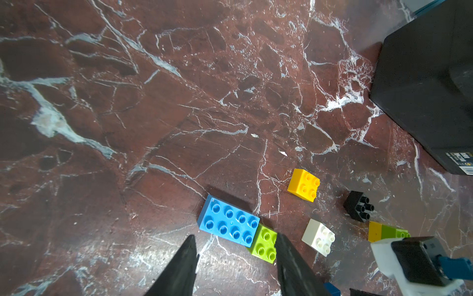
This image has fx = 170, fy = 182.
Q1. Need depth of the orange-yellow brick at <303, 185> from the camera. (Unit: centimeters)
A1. 21.7 cm

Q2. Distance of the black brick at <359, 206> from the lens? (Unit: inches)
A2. 10.0 in

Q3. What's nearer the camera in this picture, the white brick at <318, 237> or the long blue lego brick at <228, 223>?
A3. The long blue lego brick

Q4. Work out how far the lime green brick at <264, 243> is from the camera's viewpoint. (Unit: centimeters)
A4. 19.3 cm

